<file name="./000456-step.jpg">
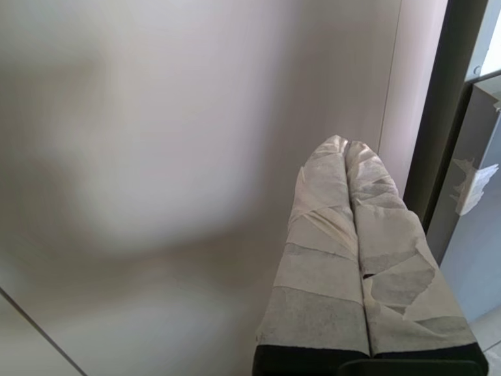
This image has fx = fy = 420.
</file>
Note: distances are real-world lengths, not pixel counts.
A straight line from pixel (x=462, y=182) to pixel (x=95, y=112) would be 18.4 inches long.
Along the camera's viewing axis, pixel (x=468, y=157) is 21.3 inches out.
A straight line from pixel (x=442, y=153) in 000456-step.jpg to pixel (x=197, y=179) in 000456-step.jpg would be 13.9 inches long.
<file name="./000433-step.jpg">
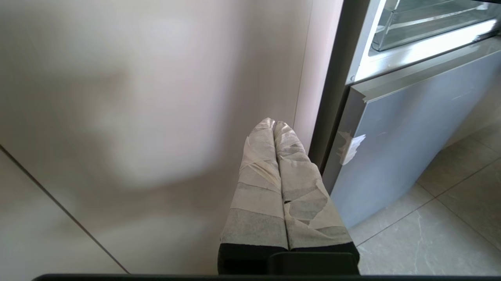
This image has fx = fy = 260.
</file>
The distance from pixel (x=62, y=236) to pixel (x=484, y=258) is 57.4 inches.
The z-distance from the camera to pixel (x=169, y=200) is 20.9 inches.
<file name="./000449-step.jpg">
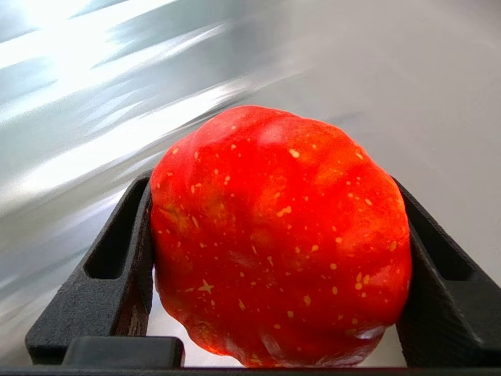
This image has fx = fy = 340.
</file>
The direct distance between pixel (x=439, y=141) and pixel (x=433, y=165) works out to 1.7 inches.
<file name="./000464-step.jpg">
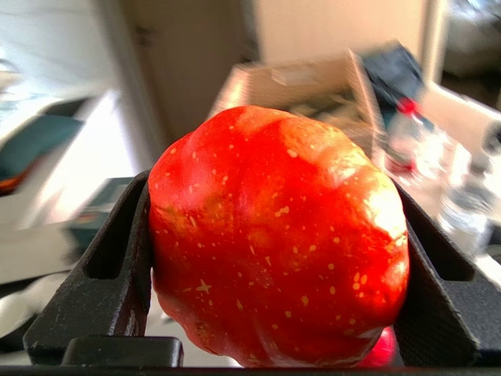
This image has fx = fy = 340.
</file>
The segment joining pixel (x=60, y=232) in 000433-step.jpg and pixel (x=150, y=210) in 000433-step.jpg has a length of 6.0 inches.
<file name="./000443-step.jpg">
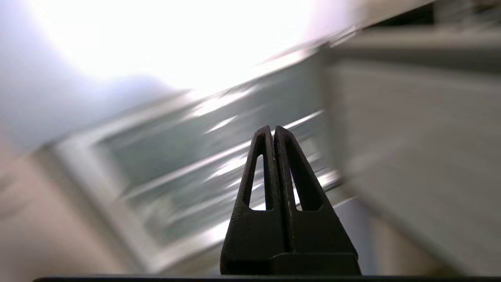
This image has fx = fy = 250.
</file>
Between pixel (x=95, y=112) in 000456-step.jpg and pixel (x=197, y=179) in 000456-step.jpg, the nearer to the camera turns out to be pixel (x=95, y=112) in 000456-step.jpg.
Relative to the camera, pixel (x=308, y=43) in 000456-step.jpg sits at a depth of 15.9 inches.
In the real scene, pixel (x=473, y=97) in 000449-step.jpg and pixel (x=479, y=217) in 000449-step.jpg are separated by 8.0 inches, point to point.
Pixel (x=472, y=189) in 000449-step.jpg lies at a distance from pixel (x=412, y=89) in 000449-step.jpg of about 6.9 inches.
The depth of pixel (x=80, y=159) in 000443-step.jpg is 18.4 inches.
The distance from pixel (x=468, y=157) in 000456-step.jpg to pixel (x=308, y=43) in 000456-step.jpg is 11.4 inches.
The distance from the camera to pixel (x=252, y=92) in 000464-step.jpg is 33.8 inches.
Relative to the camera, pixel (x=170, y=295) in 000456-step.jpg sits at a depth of 23.0 inches.
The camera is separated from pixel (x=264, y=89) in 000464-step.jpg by 33.7 inches.
